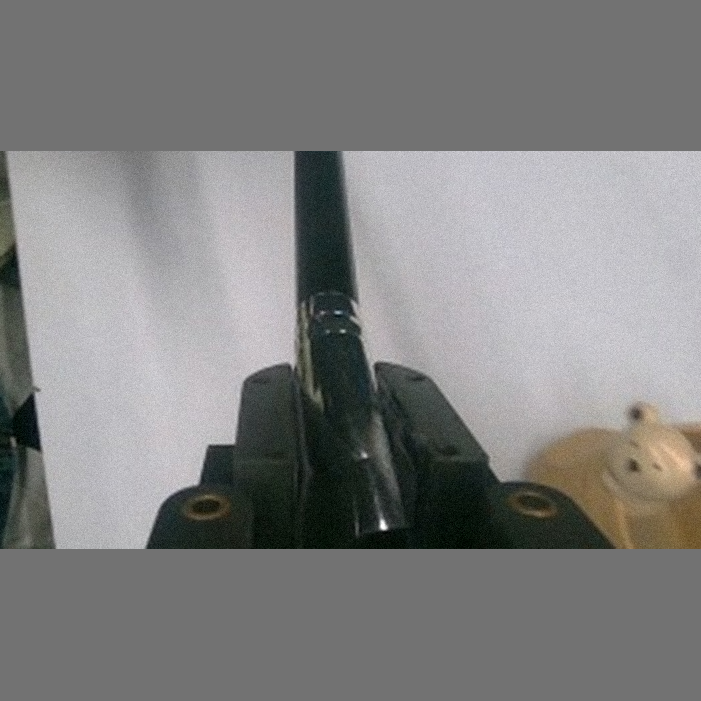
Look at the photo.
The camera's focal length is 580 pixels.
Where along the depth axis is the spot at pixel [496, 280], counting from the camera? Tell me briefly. The depth of the spot at pixel [496, 280] is 0.34 metres.
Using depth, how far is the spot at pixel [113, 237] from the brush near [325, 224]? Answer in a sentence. The brush near [325, 224] lies at a distance from the spot at pixel [113, 237] of about 0.22 metres.
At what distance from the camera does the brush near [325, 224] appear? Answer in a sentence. The range from the camera to the brush near [325, 224] is 0.14 metres.
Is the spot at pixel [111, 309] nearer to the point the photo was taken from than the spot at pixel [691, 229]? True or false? true
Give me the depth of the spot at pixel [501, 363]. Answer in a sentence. The z-distance from the camera to the spot at pixel [501, 363] is 0.32 metres.
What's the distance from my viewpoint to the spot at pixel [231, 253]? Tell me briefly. The depth of the spot at pixel [231, 253] is 0.32 metres.
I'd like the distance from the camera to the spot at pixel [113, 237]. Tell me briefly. The depth of the spot at pixel [113, 237] is 0.32 metres.
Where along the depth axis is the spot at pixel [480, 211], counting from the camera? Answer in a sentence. The camera depth at the spot at pixel [480, 211] is 0.35 metres.
